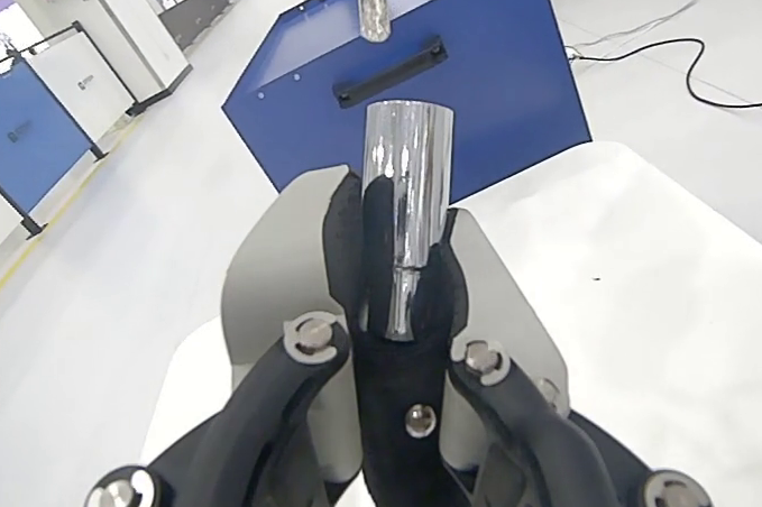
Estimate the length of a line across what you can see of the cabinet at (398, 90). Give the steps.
Actual size: about 40.3 cm
Opposite edges: (254, 156), (556, 18)
Size in the image = sqrt((556 - 254)^2 + (156 - 18)^2) = 332 px
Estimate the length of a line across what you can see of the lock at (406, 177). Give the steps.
Actual size: about 4.1 cm
Opposite edges: (401, 295), (410, 101)
Size in the image = sqrt((410 - 401)^2 + (295 - 101)^2) = 194 px
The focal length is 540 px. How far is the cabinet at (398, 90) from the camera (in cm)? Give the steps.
Depth = focal length * actual size / size in the image = 540 * 40.3 / 332 = 65.5 cm
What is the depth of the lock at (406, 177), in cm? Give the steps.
Depth = focal length * actual size / size in the image = 540 * 4.1 / 194 = 11.4 cm
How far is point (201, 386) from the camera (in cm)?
58.7
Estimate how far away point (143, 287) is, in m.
2.374
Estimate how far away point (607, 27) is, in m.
2.474
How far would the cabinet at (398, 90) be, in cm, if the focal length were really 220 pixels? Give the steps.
Depth = focal length * actual size / size in the image = 220 * 40.3 / 332 = 26.7 cm
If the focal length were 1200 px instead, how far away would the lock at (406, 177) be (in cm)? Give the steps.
Depth = focal length * actual size / size in the image = 1200 * 4.1 / 194 = 25.4 cm
